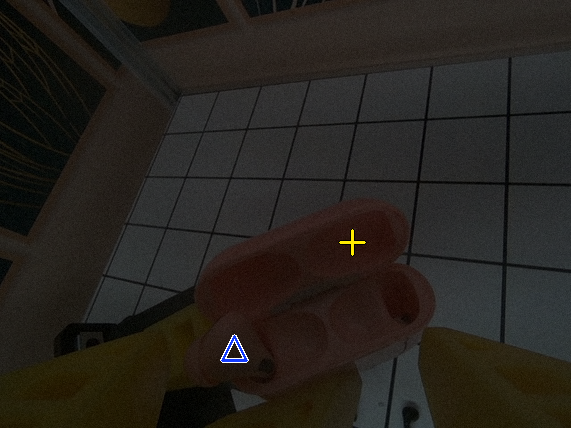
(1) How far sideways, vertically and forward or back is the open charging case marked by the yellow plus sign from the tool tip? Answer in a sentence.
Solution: The move is 1.6 cm right, 2.3 cm up and 1.6 cm forward.
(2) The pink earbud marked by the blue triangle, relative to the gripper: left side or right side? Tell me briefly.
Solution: Looks like left.
